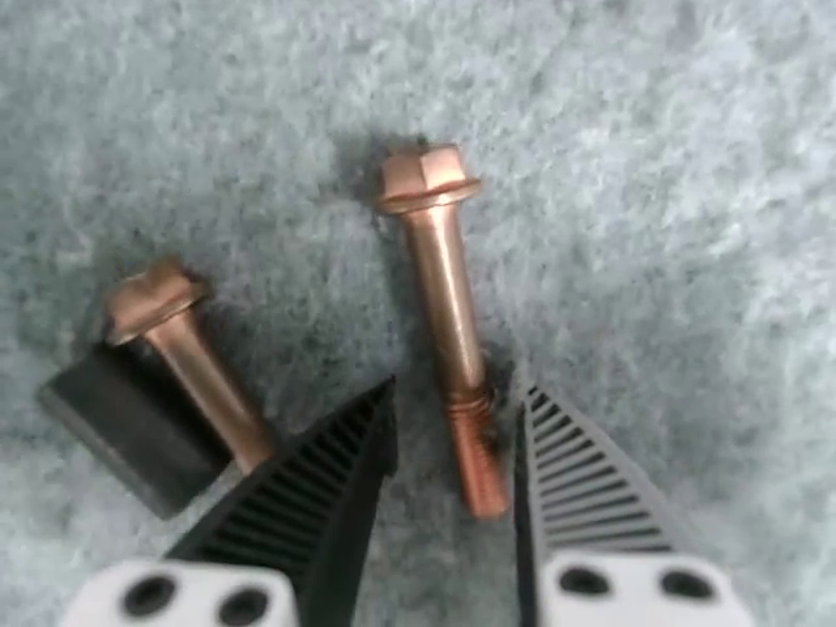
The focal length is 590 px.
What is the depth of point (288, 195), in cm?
11.2
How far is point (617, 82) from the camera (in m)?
0.11
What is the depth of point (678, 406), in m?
0.12
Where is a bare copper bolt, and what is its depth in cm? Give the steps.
Position in the image: (149, 306)
Edges: (123, 282), (258, 412)
Apparent size = √((258 - 123)² + (412 - 282)²) = 187 px
Physical size ≈ 3.4 cm
Distance from the camera = focal length · physical size / apparent size = 590 · 3.4 / 187 = 10.7 cm
